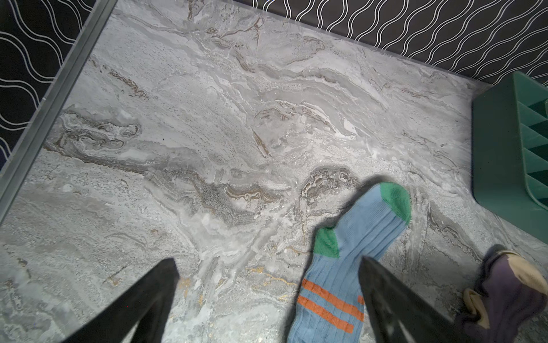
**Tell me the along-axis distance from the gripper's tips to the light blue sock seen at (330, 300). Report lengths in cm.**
9.7 cm along the approach axis.

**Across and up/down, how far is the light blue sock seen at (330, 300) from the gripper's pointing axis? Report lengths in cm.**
The gripper should go 8.7 cm right and 19.8 cm down.

